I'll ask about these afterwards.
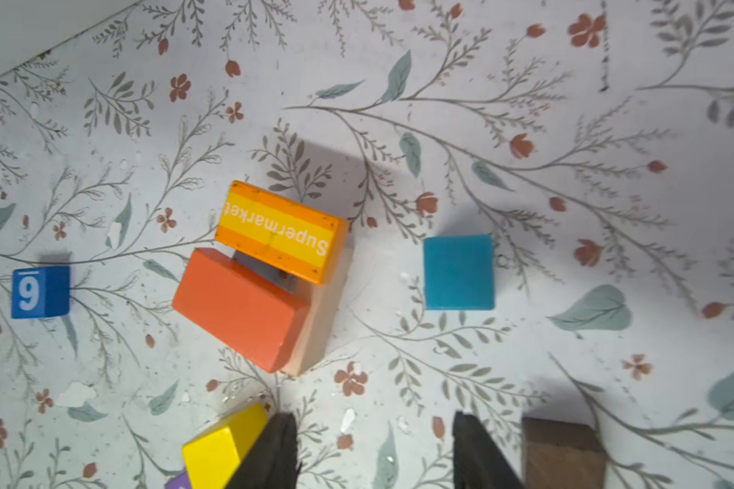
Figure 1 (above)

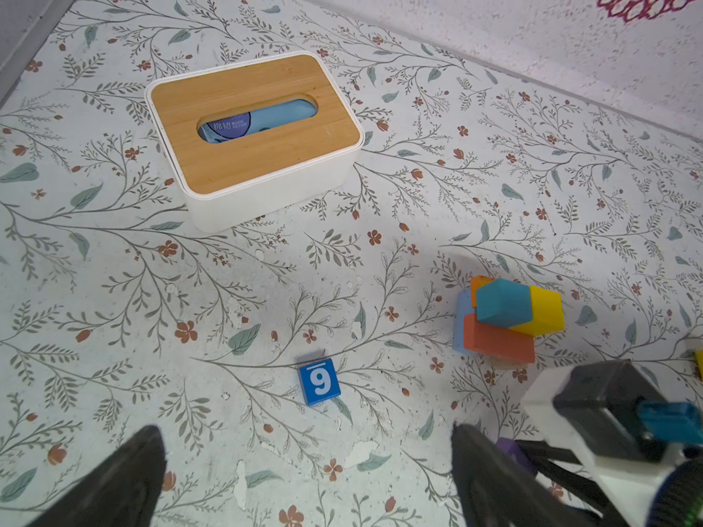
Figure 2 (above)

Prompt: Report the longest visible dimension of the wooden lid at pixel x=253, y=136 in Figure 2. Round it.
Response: 17 cm.

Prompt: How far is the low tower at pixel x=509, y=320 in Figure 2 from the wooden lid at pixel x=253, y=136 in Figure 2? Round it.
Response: 27 cm.

